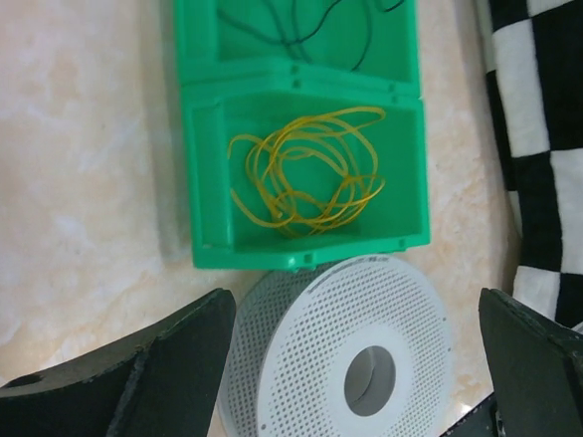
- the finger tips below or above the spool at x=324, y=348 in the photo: Above.
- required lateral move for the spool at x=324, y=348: Left.
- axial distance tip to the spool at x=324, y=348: 6 cm.
